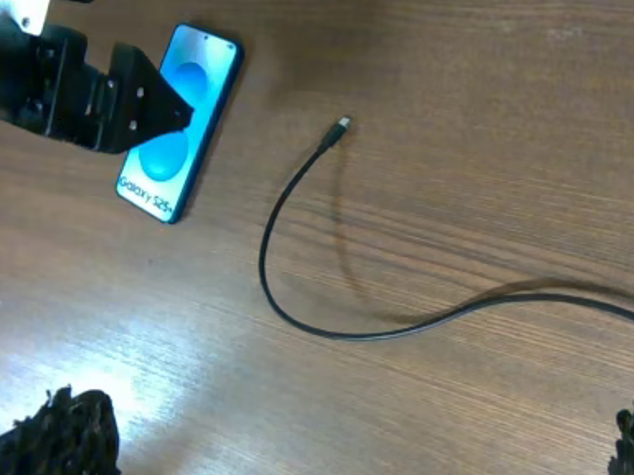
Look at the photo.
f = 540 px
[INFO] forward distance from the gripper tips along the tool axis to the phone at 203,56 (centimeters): 38.4
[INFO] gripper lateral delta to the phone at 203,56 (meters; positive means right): -0.144
